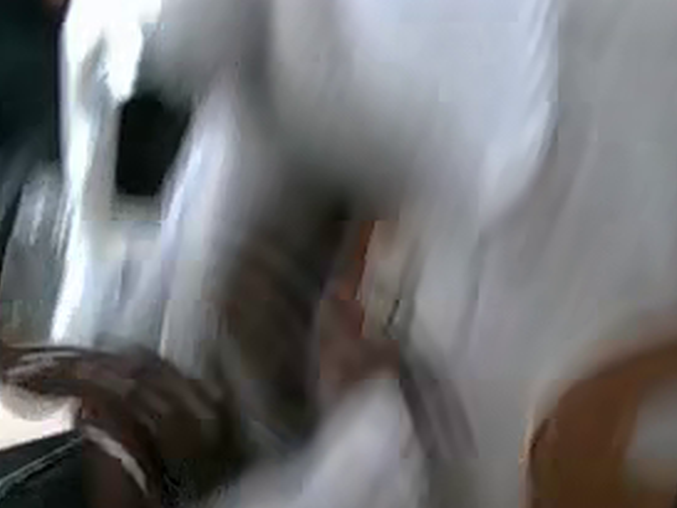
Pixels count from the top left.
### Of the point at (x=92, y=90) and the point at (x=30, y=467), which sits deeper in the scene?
point at (x=92, y=90)

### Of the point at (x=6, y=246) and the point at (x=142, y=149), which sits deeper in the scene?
point at (x=6, y=246)

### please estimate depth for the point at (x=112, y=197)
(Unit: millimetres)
205

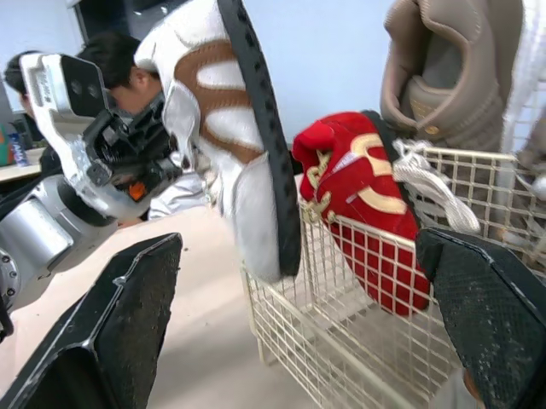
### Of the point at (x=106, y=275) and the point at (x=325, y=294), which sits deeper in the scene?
point at (x=325, y=294)

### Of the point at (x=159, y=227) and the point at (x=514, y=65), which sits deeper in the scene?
point at (x=159, y=227)

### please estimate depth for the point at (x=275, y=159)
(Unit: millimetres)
171

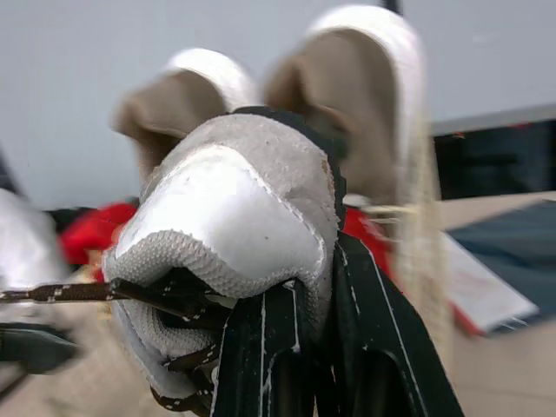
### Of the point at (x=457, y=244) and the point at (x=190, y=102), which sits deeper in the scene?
point at (x=457, y=244)

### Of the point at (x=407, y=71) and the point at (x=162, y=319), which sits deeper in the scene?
point at (x=407, y=71)

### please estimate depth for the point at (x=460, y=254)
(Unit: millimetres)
405

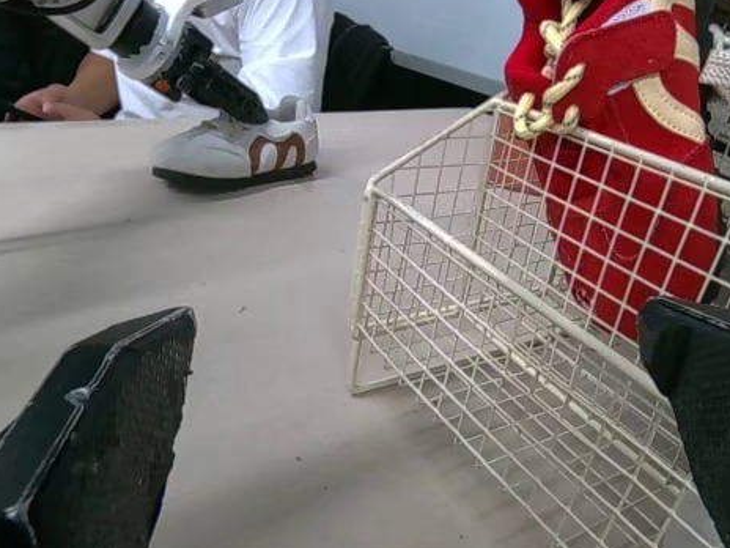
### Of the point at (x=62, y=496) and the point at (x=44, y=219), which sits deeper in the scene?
point at (x=44, y=219)

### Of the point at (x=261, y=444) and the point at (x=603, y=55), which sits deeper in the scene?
point at (x=261, y=444)

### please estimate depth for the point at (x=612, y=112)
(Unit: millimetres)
224

